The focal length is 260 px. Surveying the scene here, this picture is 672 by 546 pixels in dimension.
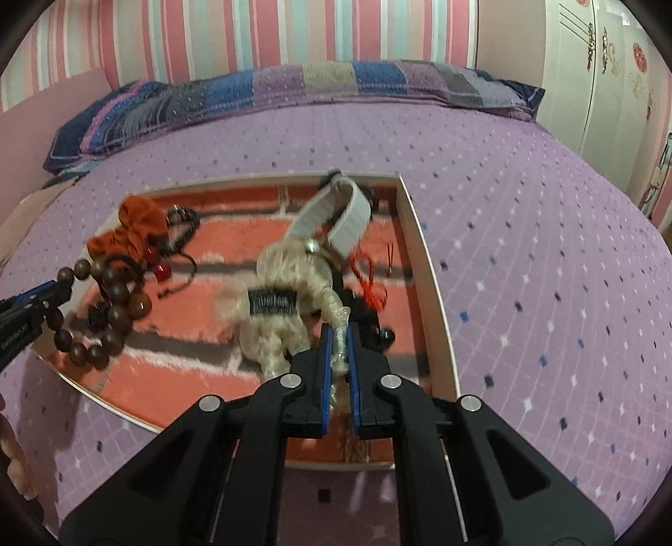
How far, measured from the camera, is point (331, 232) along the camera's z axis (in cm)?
15.8

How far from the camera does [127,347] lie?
145mm

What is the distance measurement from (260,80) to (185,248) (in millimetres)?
713

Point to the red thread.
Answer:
(370, 276)

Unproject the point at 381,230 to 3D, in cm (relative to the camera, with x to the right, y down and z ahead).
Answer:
(4.2, -3.4, 23.1)

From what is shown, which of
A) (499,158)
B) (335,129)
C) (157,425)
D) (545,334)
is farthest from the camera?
(335,129)

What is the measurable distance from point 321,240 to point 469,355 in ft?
0.401

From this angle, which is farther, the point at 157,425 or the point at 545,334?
the point at 545,334

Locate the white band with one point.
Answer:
(340, 214)

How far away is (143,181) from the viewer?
37.4 cm

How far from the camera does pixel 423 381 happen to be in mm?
135

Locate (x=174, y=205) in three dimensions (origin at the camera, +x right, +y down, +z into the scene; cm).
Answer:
(-19.6, -7.6, 26.6)

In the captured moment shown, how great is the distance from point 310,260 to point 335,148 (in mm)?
297

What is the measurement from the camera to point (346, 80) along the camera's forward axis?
0.658m

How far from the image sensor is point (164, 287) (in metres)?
0.188

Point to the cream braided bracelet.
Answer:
(285, 294)

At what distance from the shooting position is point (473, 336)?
155 millimetres

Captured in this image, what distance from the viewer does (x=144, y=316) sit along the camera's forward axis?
165mm

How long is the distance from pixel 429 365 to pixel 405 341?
0.076 feet

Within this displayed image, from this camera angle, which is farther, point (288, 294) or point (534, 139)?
point (534, 139)
